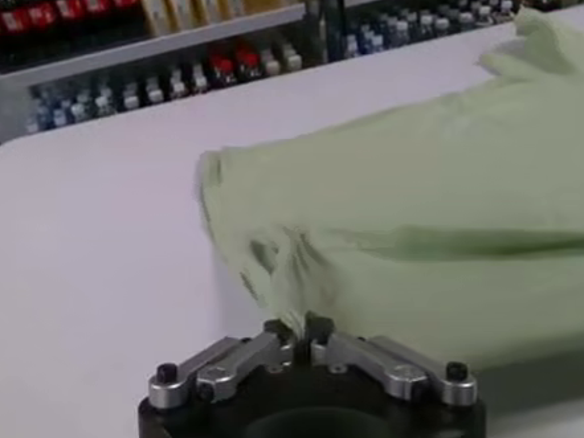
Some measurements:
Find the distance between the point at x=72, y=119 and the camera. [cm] 127.9 cm.
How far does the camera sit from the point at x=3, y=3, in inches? 41.9 in.
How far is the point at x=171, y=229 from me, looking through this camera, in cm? 38.3 cm.
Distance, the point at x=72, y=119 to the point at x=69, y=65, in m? 0.179 m.
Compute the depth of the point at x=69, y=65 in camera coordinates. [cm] 115.8 cm.
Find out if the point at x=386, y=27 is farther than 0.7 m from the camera Yes.
